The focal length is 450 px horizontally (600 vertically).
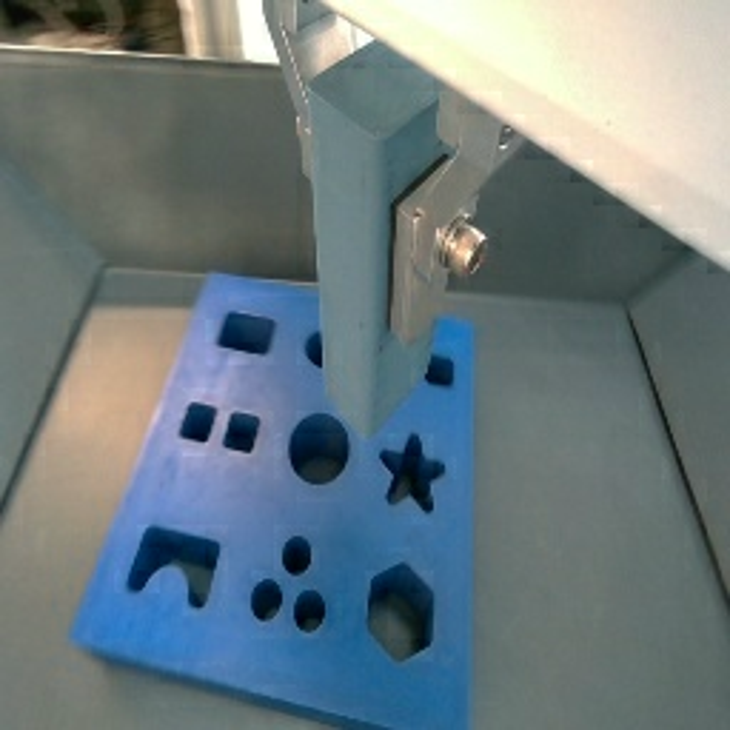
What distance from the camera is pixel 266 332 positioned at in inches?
14.62

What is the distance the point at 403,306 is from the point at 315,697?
18.8cm

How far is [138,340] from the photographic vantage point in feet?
1.341

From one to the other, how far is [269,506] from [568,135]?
0.259 meters

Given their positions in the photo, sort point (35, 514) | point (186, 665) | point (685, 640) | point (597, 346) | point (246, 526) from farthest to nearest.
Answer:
point (597, 346), point (35, 514), point (685, 640), point (246, 526), point (186, 665)

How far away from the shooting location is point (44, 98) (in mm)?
374

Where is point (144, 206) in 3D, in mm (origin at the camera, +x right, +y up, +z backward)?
(-202, 113, -419)

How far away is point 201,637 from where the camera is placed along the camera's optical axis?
253 mm

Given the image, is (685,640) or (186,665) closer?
(186,665)

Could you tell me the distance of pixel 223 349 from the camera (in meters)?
0.347

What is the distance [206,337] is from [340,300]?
235mm

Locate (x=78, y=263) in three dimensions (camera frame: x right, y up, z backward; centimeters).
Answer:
(-26.9, 7.4, -42.6)

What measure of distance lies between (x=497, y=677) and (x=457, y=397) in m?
0.145

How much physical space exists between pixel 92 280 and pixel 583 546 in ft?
1.551

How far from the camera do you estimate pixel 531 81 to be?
67mm

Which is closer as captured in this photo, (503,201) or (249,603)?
(249,603)

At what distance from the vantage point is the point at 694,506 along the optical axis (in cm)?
35.6

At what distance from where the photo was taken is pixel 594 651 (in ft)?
0.997

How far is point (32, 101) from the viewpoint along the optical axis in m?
0.375

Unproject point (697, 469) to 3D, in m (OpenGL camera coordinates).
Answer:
(0.277, -0.063, -0.358)

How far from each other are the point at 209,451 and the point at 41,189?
0.278 meters

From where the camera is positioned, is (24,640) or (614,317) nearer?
(24,640)

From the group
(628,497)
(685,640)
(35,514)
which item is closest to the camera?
(685,640)
